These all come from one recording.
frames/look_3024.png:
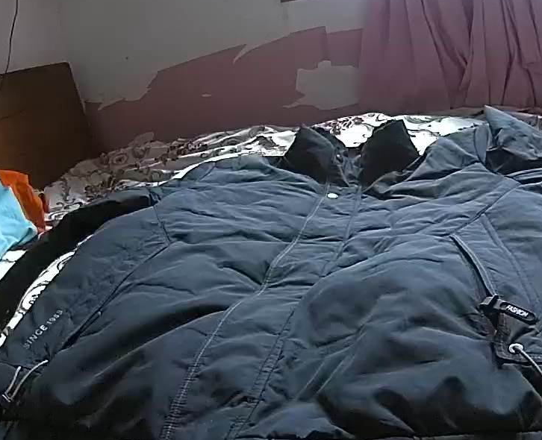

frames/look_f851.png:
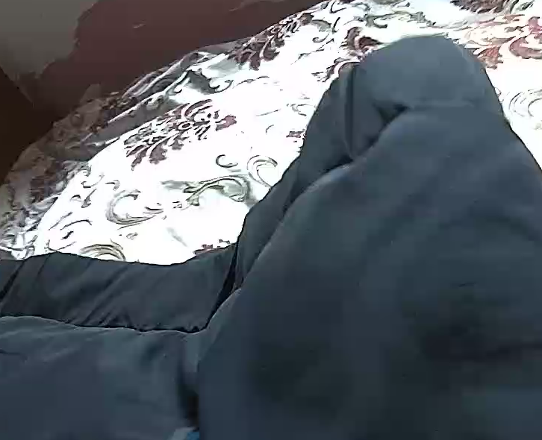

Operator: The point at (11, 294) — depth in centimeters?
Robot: 22.3 cm
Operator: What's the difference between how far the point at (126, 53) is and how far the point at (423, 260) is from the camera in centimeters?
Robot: 121.6 cm
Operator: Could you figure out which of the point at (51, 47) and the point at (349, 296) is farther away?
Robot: the point at (51, 47)
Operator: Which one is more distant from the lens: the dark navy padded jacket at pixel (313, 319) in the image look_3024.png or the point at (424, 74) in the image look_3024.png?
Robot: the point at (424, 74) in the image look_3024.png
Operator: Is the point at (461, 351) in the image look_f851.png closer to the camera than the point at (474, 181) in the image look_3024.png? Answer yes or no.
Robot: yes
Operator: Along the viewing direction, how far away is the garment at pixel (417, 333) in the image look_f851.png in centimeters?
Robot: 7.6 cm
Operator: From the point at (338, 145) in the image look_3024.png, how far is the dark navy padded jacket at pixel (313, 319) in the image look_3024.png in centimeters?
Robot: 59.0 cm
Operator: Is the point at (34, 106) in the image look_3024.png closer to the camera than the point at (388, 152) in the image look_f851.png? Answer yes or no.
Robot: no
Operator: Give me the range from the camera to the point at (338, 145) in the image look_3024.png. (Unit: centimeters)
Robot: 86.2 cm
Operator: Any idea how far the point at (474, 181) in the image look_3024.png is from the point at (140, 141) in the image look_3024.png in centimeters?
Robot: 149.0 cm
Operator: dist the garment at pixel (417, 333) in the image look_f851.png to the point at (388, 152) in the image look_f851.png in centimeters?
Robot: 4.5 cm
